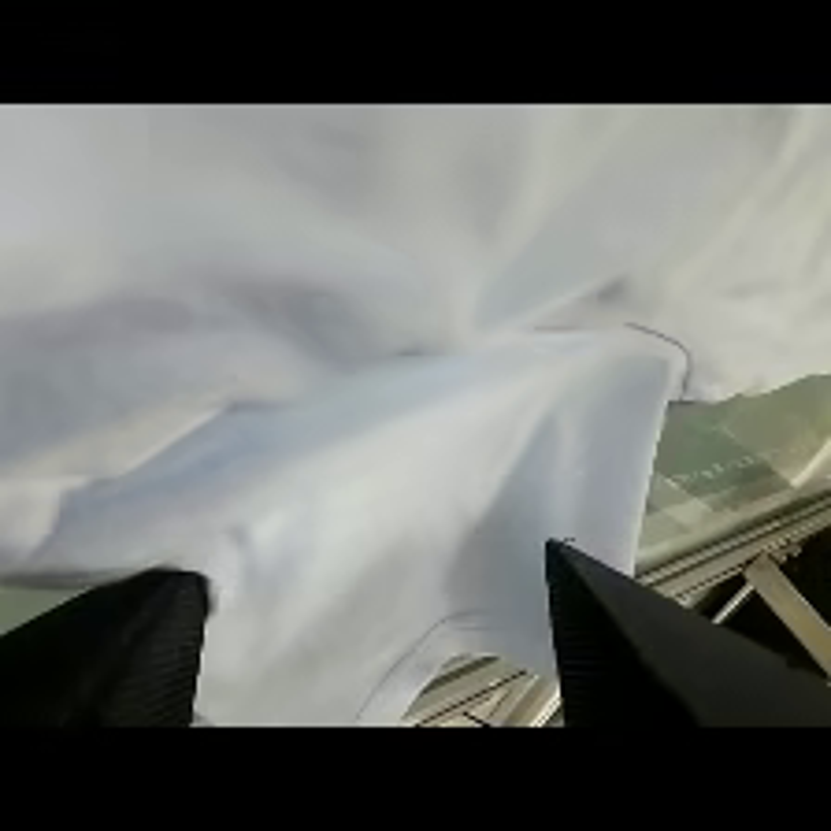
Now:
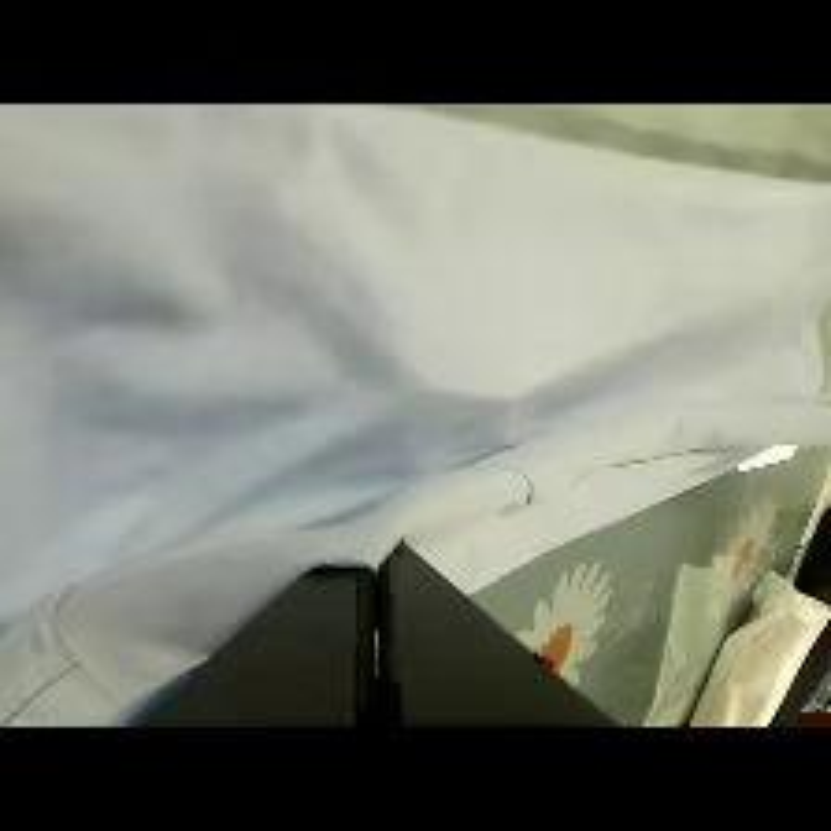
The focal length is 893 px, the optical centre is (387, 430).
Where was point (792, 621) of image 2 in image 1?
out of view
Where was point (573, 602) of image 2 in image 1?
out of view
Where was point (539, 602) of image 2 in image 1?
out of view
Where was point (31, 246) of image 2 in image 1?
out of view
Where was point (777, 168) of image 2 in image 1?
out of view
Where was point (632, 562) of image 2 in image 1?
out of view
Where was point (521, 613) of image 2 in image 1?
out of view
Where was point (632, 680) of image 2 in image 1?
out of view
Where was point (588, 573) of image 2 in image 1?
out of view
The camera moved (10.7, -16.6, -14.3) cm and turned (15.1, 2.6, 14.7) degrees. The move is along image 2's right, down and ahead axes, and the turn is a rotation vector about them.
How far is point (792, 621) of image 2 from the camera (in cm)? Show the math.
In image 1: out of view, so can't triangulate
Estimated depth ~ 81.0 cm
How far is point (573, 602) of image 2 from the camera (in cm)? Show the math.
In image 1: out of view, so can't triangulate
Estimated depth ~ 51.9 cm
